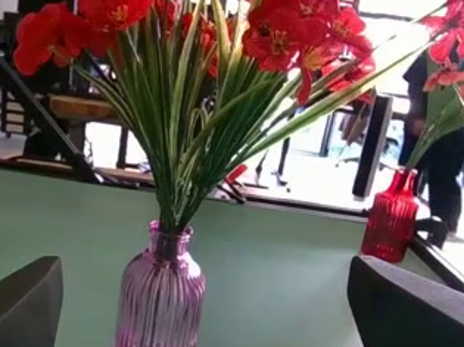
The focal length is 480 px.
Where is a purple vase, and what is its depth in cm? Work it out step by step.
Pixel: (164, 278)
Opposite edges: (117, 310), (199, 320)
Size in the image = √((199 - 117)² + (320 - 310)²) = 83 px
Physical size ≈ 5.7 cm
Distance from the camera = focal length × physical size / size in the image = 480 × 5.7 / 83 = 33.0 cm
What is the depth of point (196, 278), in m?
0.330
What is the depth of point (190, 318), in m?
0.327
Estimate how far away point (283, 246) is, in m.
0.630
